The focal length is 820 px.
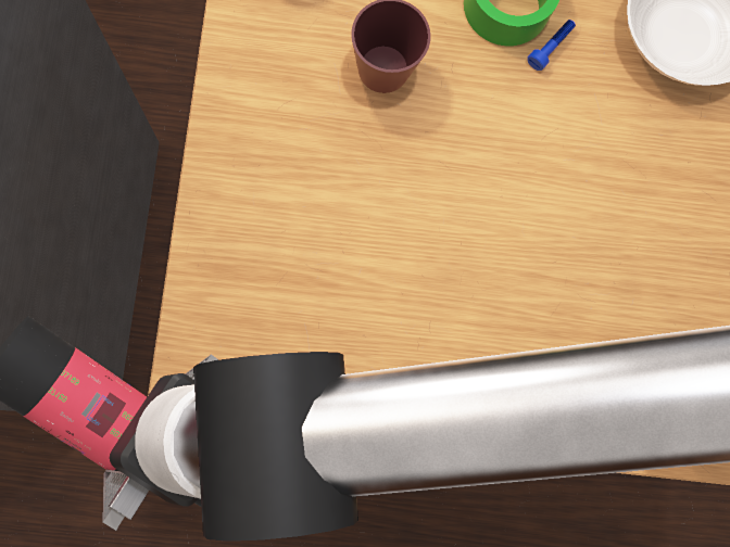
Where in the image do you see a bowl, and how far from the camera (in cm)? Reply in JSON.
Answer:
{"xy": [701, 37], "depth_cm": 97.5}

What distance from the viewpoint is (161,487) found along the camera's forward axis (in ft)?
1.65

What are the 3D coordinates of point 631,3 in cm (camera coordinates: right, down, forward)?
(30.0, -30.4, 94.0)

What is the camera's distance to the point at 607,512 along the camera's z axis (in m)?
1.79

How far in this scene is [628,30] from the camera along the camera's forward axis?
97.5cm

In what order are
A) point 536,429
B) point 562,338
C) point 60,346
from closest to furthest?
point 536,429, point 60,346, point 562,338

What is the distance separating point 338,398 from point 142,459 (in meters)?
0.17

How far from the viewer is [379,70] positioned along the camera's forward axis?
2.804ft

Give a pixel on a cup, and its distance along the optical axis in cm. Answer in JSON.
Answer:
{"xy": [389, 43], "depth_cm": 94.1}

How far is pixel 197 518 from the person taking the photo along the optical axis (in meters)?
1.72

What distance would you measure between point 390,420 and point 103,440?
0.30m

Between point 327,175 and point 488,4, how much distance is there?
0.848 ft

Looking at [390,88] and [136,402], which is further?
[390,88]

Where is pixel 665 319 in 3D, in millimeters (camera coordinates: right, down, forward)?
(329, 51, 915)

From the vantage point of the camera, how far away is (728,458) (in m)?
0.35

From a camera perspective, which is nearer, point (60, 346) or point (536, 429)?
point (536, 429)

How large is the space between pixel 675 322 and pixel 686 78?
0.910 ft

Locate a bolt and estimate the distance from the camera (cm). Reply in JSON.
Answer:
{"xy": [542, 54], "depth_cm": 93.7}

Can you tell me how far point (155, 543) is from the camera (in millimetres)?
1709

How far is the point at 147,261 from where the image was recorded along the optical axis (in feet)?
5.95
